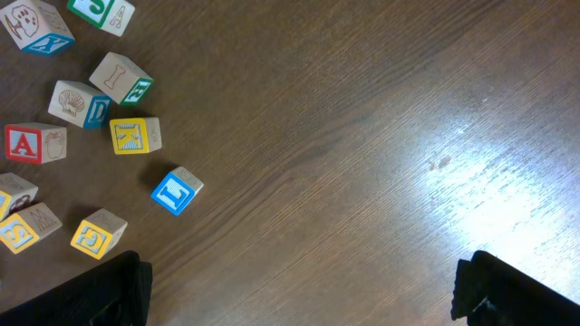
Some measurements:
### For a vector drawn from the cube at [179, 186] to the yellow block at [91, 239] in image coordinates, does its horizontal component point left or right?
Left.

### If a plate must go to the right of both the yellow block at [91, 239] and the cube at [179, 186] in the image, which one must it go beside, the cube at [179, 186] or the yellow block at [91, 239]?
The cube.

